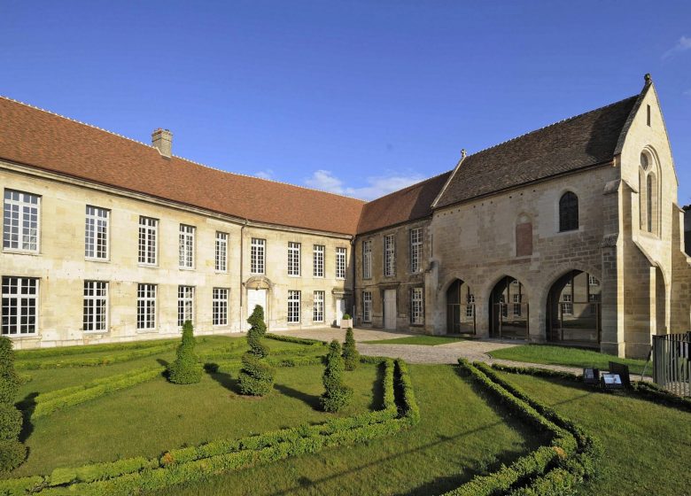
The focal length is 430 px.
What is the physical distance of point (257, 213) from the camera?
32969 mm

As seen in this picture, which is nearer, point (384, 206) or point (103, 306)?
point (103, 306)

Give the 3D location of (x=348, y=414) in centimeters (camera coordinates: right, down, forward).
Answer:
(7, 403, 1042)

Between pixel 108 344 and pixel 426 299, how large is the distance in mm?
19727

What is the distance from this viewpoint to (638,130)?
21.9 m

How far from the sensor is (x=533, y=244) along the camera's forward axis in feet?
79.1

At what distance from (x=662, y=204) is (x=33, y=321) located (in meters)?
32.6

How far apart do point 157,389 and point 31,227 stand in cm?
1267

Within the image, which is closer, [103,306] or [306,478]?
[306,478]

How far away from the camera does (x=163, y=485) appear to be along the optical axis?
6.85 m

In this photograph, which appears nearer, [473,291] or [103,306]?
[103,306]

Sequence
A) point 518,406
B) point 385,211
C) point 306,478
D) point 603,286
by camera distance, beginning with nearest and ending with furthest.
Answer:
point 306,478
point 518,406
point 603,286
point 385,211

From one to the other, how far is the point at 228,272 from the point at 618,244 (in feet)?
76.2

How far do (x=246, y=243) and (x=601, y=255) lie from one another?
22.5 meters

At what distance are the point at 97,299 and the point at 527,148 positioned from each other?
85.9ft

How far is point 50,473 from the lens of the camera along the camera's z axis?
23.0 feet

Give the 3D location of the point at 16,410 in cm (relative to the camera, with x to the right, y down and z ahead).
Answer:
(-582, 288, 763)

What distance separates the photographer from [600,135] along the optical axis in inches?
885

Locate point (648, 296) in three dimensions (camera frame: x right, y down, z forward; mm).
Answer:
(13405, 2133, 19062)

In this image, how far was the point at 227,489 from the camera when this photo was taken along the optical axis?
681 cm

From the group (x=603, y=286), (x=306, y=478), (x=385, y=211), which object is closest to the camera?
(x=306, y=478)

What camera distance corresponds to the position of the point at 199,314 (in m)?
27.9

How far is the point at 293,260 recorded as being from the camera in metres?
34.8
